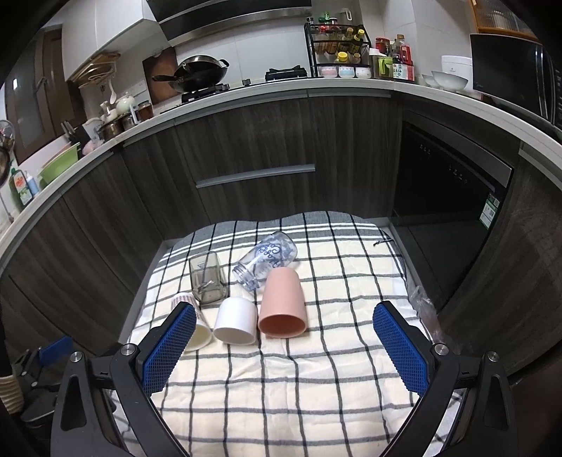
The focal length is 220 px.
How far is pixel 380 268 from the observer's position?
0.41 metres

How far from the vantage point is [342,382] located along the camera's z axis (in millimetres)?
260

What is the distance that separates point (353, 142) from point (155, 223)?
118.6 cm

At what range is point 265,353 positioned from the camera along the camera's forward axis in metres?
0.31

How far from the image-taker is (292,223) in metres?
0.55

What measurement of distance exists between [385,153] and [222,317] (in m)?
0.95

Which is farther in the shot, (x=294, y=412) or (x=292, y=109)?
(x=292, y=109)

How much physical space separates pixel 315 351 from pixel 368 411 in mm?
133

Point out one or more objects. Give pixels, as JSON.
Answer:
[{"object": "clear glass bottle", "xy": [266, 261]}]

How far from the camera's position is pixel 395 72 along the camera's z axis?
0.64 meters

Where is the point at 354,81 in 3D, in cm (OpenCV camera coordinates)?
(27.8, -63.2, 64.7)

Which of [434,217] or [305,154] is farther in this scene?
[305,154]

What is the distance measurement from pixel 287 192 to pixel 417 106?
2.337 feet

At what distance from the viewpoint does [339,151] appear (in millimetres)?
882

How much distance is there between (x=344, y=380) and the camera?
10.32 inches

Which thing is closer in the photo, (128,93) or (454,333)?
(454,333)

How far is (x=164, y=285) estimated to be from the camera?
1.478 feet

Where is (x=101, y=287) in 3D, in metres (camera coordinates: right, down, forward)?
(-0.822, 0.206, 0.695)
